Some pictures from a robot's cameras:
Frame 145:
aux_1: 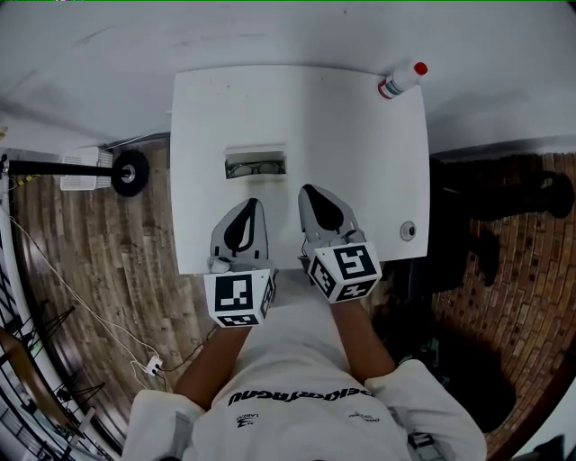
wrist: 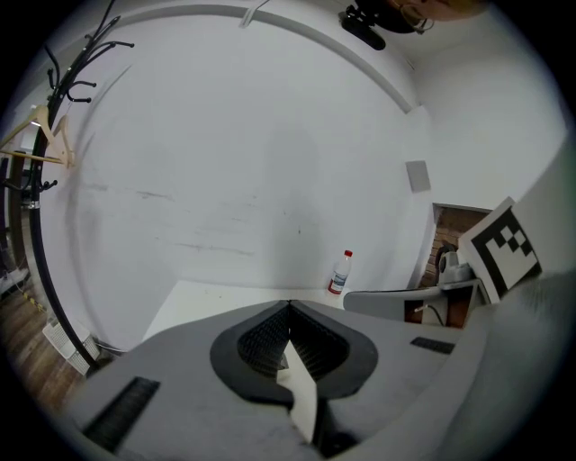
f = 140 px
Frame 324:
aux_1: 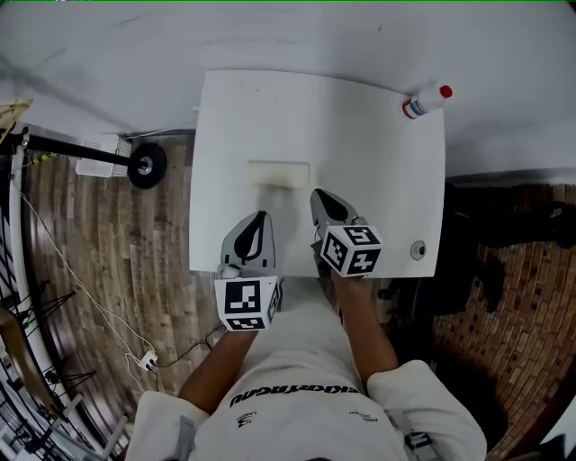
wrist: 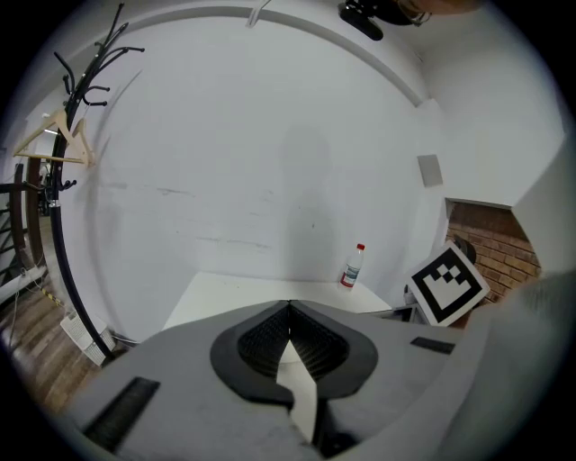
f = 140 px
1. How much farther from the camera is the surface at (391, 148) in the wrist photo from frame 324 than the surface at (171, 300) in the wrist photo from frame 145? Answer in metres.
0.307 metres
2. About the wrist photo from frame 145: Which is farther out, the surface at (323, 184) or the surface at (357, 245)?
The surface at (357, 245)
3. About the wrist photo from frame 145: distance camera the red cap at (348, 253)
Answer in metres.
0.541 metres
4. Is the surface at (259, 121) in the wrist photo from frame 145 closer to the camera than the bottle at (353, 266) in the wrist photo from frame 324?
Yes
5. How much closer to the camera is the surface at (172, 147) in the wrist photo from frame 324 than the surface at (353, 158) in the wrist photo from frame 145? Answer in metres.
0.217 metres
